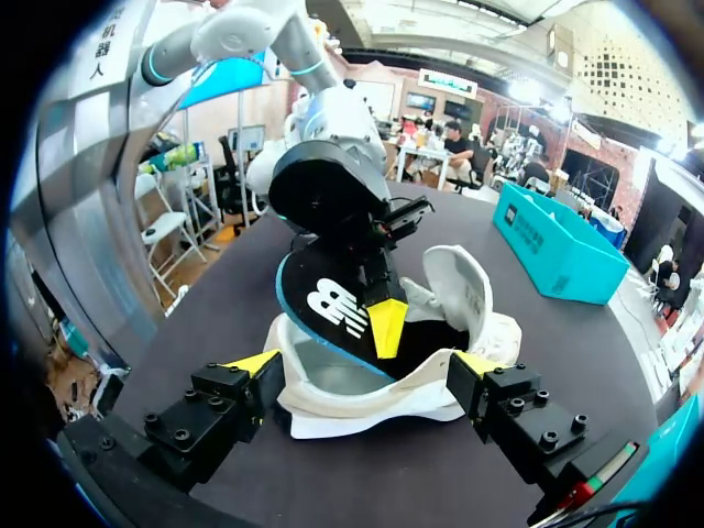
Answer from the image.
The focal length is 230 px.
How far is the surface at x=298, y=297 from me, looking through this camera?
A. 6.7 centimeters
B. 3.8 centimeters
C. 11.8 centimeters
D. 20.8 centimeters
C
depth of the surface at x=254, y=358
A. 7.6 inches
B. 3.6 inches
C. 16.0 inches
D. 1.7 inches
B
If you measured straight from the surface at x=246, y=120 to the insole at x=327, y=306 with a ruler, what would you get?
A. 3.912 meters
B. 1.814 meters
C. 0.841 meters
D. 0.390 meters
A
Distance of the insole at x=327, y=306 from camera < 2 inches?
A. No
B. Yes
A
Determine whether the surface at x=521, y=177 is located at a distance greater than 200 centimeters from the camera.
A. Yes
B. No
A
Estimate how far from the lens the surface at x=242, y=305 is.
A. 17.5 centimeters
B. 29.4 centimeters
B
